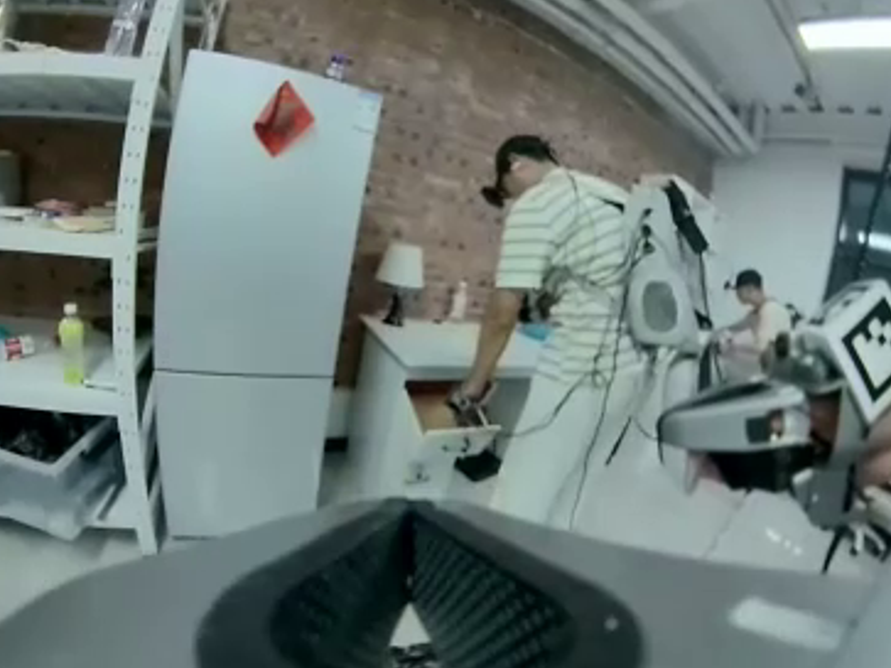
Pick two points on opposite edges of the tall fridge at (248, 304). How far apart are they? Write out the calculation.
Physical size ≈ 52.8 cm
Edge pixels: (155, 289), (342, 320)
Size in pixels = √((342 − 155)² + (320 − 289)²) = 190 px
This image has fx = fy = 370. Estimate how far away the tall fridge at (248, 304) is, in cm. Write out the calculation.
Depth = focal length × physical size / size in pixels = 370 × 52.8 / 190 = 102.8 cm
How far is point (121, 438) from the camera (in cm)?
87.7
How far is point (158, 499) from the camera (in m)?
1.165
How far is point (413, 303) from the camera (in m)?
1.923
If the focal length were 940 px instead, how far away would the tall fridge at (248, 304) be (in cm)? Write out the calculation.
Depth = focal length × physical size / size in pixels = 940 × 52.8 / 190 = 261.2 cm
